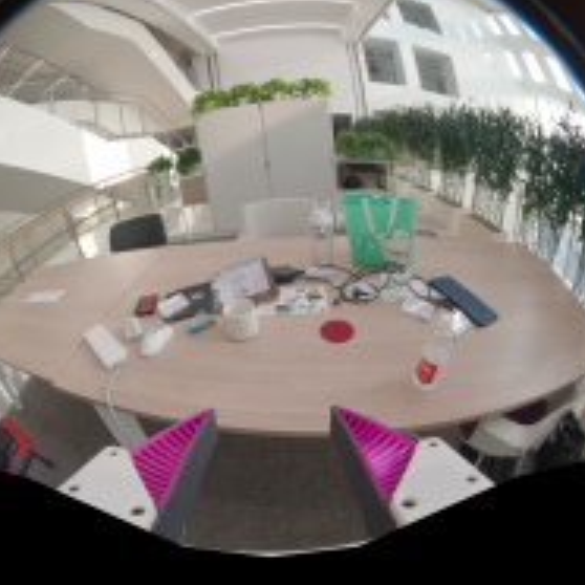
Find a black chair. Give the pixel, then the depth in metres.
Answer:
[136, 234], 1.623 metres

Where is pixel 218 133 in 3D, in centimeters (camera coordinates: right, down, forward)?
(-78.1, -177.9, 260.2)

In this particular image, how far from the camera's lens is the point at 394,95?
17.105ft

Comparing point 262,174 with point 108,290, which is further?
point 262,174

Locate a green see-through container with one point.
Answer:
(375, 231)

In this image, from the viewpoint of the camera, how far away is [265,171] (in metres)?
2.84

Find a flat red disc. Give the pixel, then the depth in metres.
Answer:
(338, 331), 0.692 metres

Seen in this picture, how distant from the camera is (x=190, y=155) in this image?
9.464ft

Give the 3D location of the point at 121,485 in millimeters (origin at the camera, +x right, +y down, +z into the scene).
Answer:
(-55, 63, 59)

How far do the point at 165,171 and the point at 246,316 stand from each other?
10.129 feet

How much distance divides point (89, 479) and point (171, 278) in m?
1.04

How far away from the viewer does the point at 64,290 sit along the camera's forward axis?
1.03m

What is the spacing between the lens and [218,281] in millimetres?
923

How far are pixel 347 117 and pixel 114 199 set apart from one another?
5.86 metres

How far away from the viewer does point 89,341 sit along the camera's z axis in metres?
0.64

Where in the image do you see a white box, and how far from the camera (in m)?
(108, 347), 0.627 m

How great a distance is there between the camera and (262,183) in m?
2.91

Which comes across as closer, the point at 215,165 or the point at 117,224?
the point at 117,224

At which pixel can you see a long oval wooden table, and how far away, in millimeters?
(297, 378), 566 millimeters

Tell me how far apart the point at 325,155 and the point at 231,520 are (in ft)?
10.58

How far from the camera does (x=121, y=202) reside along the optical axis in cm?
382.8

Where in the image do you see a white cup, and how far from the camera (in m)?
(240, 319), 0.644 m

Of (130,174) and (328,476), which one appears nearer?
(328,476)
